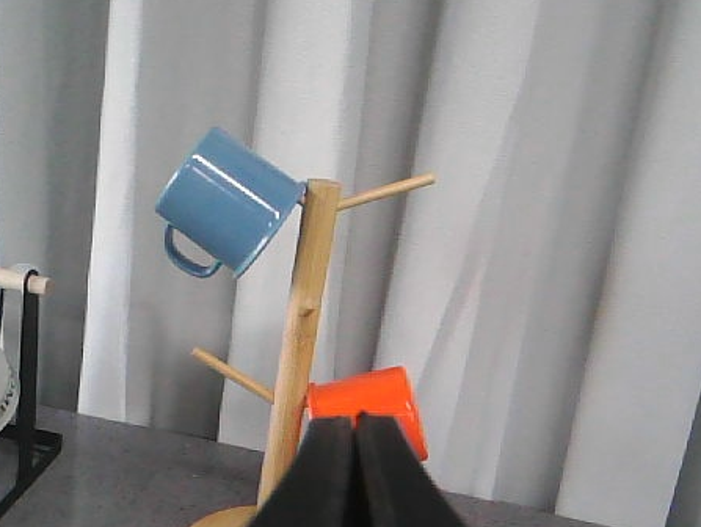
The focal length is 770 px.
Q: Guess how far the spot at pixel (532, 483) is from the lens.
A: About 69.9 cm from the camera.
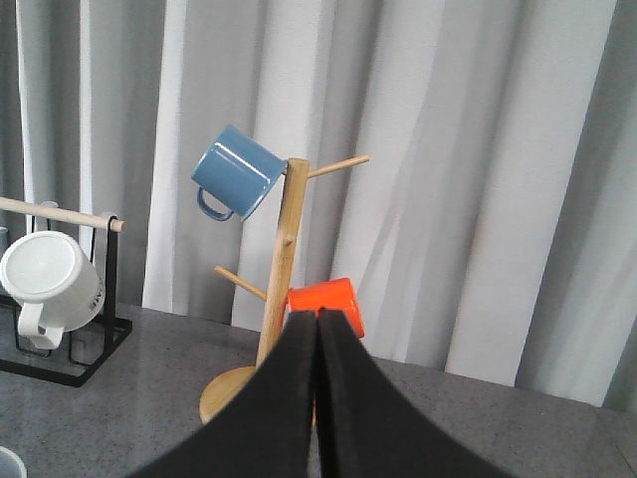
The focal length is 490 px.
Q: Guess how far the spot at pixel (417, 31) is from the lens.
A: About 56.0 cm from the camera.
